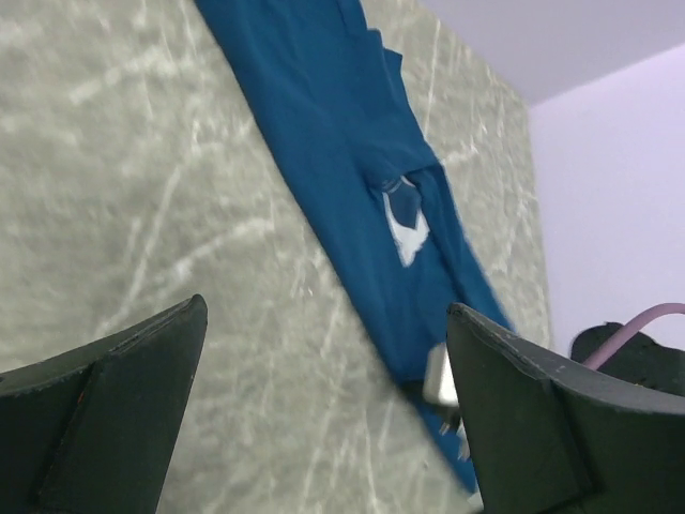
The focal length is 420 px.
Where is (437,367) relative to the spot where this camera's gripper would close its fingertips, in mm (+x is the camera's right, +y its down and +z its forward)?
(76, 61, 155)

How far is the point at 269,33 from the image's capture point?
1.286 ft

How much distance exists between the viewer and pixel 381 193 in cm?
45.7

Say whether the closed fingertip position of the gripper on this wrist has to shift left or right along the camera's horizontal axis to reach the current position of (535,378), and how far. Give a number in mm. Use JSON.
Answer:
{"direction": "right", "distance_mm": 44}

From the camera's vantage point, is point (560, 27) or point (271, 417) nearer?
point (271, 417)

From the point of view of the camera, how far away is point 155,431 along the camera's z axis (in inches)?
4.36

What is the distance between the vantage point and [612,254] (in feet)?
2.446

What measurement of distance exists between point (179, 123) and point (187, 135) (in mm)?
10

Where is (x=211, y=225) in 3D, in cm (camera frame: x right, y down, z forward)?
(-10.1, -2.7, 32.6)

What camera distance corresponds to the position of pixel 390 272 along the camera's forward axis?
1.480 ft

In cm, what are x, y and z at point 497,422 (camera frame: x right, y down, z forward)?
(3.7, 3.9, 10.0)

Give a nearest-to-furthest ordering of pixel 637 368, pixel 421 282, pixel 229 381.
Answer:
pixel 637 368 < pixel 229 381 < pixel 421 282

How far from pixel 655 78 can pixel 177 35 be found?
81.4 centimetres

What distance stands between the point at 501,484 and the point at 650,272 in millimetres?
778

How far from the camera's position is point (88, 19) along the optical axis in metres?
0.285

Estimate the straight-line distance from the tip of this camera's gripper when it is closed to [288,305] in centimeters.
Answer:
22.0

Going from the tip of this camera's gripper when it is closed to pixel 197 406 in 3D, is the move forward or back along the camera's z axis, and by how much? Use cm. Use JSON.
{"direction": "forward", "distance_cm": 14.6}

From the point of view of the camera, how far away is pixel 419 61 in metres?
0.589

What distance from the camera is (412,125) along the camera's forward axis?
0.526m

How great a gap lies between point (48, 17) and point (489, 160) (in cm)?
61.8

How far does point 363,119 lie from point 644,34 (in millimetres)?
584

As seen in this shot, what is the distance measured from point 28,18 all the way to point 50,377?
0.945 ft

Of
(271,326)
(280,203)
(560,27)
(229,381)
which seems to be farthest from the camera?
(560,27)

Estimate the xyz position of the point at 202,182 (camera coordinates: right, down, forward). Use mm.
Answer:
(-108, -60, 326)

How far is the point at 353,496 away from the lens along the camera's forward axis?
0.383 meters

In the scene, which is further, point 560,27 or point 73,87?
point 560,27
